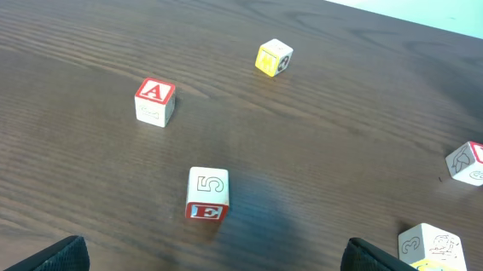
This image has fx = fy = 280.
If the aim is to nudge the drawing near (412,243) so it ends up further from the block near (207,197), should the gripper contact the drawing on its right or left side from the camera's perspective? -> left
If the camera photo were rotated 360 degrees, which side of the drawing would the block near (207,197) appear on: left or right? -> left
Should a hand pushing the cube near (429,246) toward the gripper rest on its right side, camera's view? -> yes
